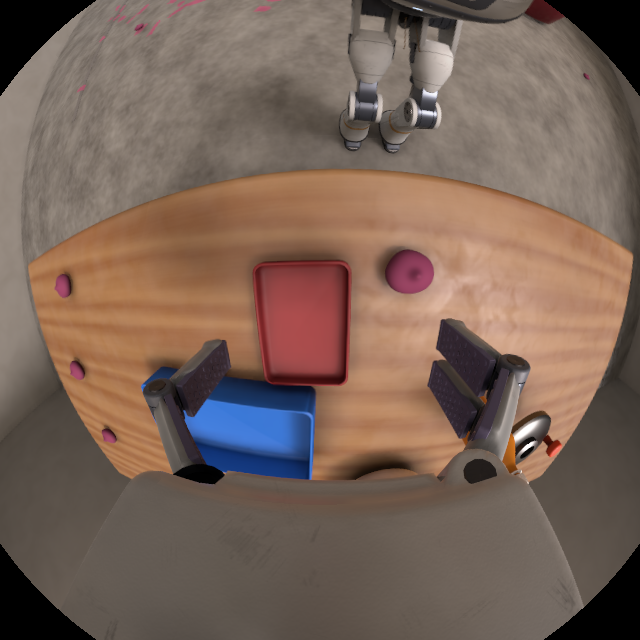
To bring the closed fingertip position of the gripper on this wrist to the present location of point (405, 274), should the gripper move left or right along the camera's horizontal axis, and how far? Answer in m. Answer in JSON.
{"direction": "right", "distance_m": 0.068}

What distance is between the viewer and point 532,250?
193mm

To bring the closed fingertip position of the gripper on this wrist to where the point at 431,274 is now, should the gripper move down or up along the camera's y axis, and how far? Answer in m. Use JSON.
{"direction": "up", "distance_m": 0.061}

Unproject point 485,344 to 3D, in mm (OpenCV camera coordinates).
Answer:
(72, 11, 85)

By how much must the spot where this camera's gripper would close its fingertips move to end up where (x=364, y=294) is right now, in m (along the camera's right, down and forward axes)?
(0.037, -0.045, 0.097)

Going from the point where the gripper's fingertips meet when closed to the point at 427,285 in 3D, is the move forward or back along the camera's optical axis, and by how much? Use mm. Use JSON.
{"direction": "forward", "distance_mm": 71}

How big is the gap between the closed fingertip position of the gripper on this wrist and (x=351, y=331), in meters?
0.12

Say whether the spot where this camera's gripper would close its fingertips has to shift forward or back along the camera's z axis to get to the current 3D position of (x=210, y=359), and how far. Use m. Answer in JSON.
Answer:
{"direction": "back", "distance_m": 0.019}

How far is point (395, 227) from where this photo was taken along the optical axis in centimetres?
20.2

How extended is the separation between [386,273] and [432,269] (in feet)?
0.14

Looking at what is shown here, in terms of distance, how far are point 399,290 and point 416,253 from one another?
0.04 metres

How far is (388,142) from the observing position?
739mm

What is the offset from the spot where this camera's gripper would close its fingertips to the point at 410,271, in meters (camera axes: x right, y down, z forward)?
(0.071, -0.062, 0.061)

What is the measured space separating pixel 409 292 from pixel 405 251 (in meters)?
0.04

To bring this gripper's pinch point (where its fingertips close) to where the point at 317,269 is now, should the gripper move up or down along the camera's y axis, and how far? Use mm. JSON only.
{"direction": "up", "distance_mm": 67}

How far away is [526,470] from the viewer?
359 millimetres

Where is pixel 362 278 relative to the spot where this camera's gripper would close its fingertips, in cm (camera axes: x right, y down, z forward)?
(3.4, -6.0, 9.2)

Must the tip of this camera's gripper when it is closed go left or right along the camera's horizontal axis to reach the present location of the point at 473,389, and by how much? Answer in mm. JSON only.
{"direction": "right", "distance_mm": 59}

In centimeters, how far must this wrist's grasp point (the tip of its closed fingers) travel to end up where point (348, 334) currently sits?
9.6

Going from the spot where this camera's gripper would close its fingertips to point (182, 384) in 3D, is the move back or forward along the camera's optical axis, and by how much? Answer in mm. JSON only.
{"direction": "back", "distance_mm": 44}
